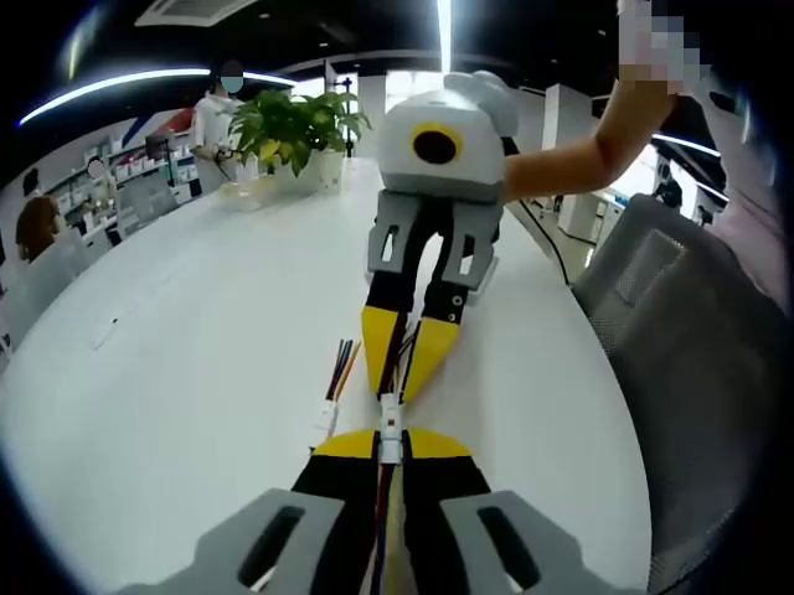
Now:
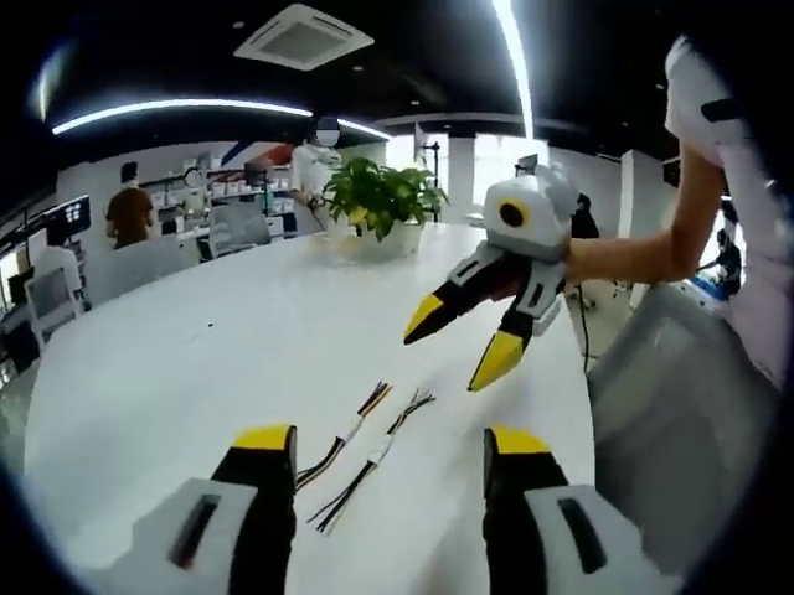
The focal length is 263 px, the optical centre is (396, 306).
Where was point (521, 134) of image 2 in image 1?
[437, 69]
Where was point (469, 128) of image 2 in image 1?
[380, 65]
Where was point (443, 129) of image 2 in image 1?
[353, 69]
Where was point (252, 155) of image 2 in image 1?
[153, 128]
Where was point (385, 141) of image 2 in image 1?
[290, 88]
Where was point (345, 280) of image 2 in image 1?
[263, 224]
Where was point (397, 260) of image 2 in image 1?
[319, 193]
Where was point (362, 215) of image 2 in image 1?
[274, 149]
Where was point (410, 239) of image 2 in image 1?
[329, 170]
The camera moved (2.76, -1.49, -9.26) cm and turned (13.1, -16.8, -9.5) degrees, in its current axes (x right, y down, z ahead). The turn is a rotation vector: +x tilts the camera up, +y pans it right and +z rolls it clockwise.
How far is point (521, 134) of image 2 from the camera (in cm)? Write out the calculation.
Same point in image 1: (437, 69)
Lens distortion: too large to triangulate
Depth by eye ≈ 389.6 cm
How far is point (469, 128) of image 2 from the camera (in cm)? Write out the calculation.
Same point in image 1: (380, 65)
Lens distortion: too large to triangulate
Depth by eye ≈ 435.0 cm
